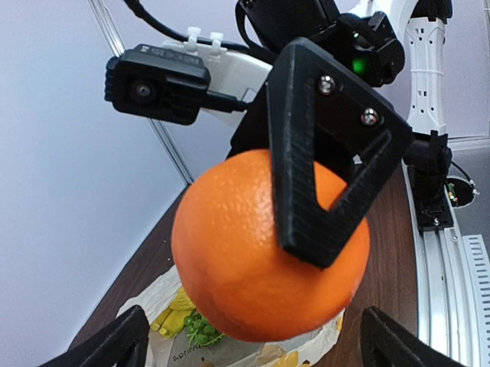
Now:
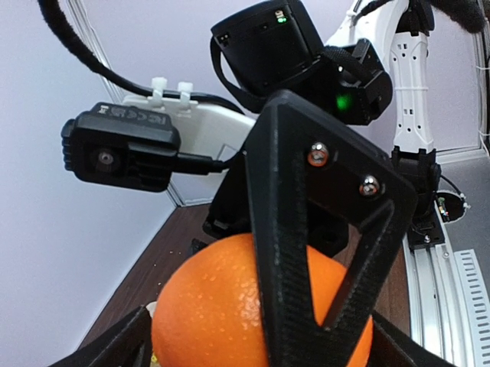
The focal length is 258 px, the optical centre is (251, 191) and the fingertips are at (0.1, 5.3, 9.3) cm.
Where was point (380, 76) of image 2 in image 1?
[393, 43]
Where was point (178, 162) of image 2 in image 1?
[206, 98]
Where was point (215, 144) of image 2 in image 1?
[240, 86]
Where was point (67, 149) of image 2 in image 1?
[110, 80]
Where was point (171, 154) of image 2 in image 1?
[202, 87]
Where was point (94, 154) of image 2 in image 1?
[133, 86]
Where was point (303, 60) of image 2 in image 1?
[321, 23]
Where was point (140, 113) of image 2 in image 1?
[176, 54]
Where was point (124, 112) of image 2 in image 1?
[162, 52]
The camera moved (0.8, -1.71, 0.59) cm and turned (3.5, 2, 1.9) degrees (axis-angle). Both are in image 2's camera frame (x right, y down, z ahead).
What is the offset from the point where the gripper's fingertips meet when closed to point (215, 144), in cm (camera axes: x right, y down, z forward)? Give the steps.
In image 1: (240, 86)
Lens distortion: too large to triangulate
Depth by eye ~ 11.9 cm
Right of the camera = (x - centre x) * depth / focal length = (215 - 251) * 11.9 / 258 = -1.7 cm
Down from the camera = (y - centre y) * depth / focal length = (144 - 191) * 11.9 / 258 = -2.2 cm
From the fingertips = (right, down, depth) - fingertips = (-1.7, -2.2, 11.9) - (0.1, 5.3, 9.3) = (-1.8, -7.5, 2.6) cm
Would closing now pinch that exact spot? no
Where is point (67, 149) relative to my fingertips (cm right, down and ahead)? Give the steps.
In image 1: (110, 80)
Lens distortion: too large to triangulate
Depth by eye ~ 8.9 cm
Right of the camera ~ -7.8 cm
Down from the camera ~ -1.8 cm
From the fingertips = (right, down, depth) - fingertips = (-7.8, -1.8, 8.9) - (0.1, 5.3, 9.3) = (-7.9, -7.1, -0.4) cm
Would closing now pinch that exact spot? no
